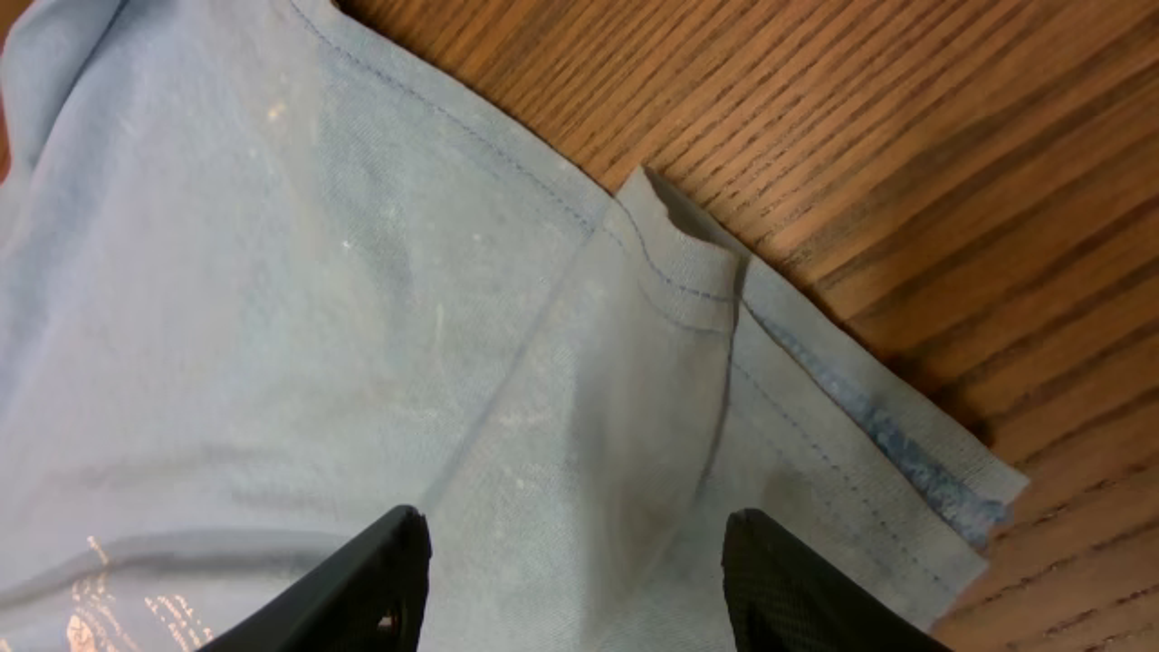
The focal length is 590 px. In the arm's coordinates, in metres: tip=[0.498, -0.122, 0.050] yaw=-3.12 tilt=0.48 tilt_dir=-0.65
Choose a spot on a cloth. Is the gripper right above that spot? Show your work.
Cloth: at (348, 317)
Going straight down, the gripper lands at: (647, 451)
Offset right in the picture ≈ -0.100 m
Offset up in the picture ≈ 0.024 m
Picture right, in the arm's axes = (cos(yaw), sin(yaw)) = (cos(-3.12), sin(-3.12)) = (-1.000, -0.022)
Picture up, in the arm's axes = (-sin(yaw), cos(yaw)) = (0.022, -1.000)
Move = offset right * picture right + offset up * picture up = -0.100 * (-1.000, -0.022) + 0.024 * (0.022, -1.000) = (0.101, -0.022) m
Goal = tip + move = (0.498, -0.122) + (0.101, -0.022) = (0.599, -0.144) m
Length of the move = sqrt(0.101^2 + (-0.022)^2) = 0.103 m
Lined up (within 0.02 m)? 0.103 >= 0.02, so no
